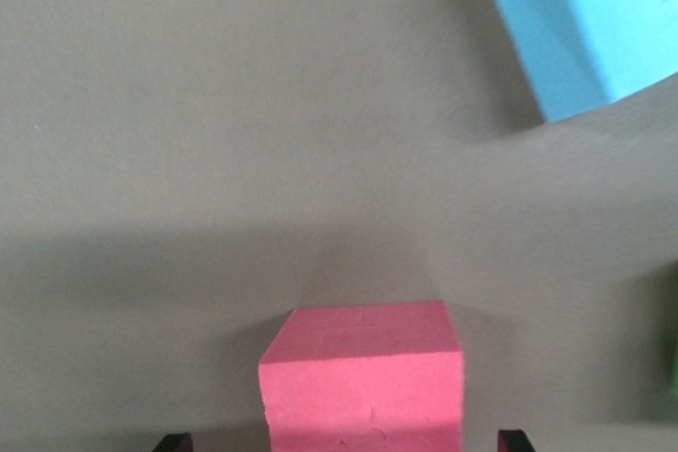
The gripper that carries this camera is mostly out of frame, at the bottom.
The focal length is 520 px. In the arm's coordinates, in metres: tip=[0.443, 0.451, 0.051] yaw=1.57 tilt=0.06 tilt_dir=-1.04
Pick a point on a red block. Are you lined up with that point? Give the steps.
Red block: pixel (366, 427)
Spot straight below the gripper: (346, 440)
Error right in the image ≈ 0.008 m
Error up in the image ≈ 0.010 m
Image right, in the arm's axes = (cos(yaw), sin(yaw)) = (cos(1.57), sin(1.57)) = (0.001, 1.000)
Image up, in the arm's axes = (-sin(yaw), cos(yaw)) = (-1.000, 0.001)
Move = error right × image right + error up × image up = 0.008 × (0.001, 1.000) + 0.010 × (-1.000, 0.001) = (-0.010, 0.008) m
New position = tip + move = (0.443, 0.451) + (-0.010, 0.008) = (0.433, 0.459) m
Length of the move = √((-0.010)² + 0.008²) = 0.013 m
Lined up (within 0.02 m)? 0.013 < 0.02, so yes
